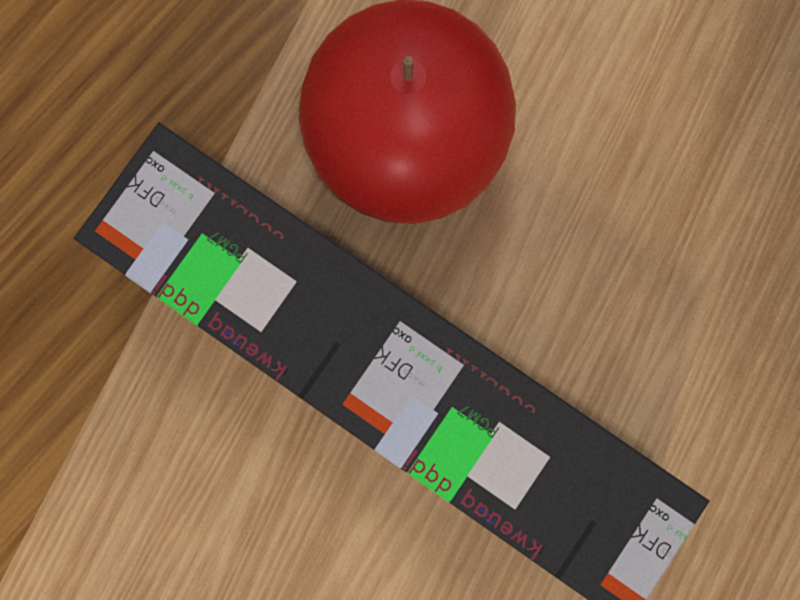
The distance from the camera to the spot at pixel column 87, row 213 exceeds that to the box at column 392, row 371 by 4 cm.
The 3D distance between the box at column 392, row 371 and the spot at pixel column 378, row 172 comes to 6 cm.
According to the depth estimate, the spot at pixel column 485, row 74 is 19 cm from the camera.
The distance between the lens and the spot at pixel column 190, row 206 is 21 cm.
